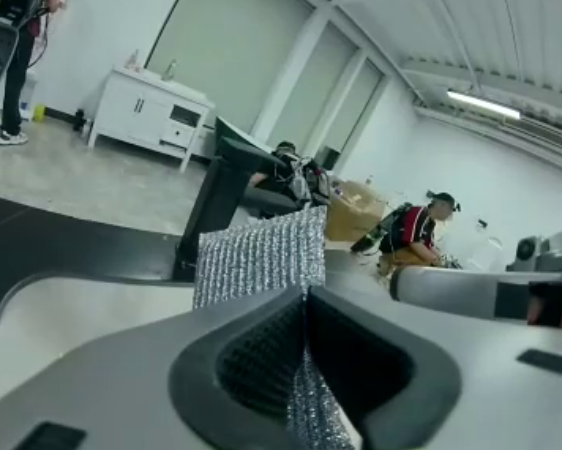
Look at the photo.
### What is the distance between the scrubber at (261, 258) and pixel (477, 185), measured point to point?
16 ft.

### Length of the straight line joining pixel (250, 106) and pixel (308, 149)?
4 ft.

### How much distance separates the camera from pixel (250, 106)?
9 ft.

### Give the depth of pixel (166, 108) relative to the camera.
6 ft.

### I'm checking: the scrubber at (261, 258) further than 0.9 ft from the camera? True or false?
False.

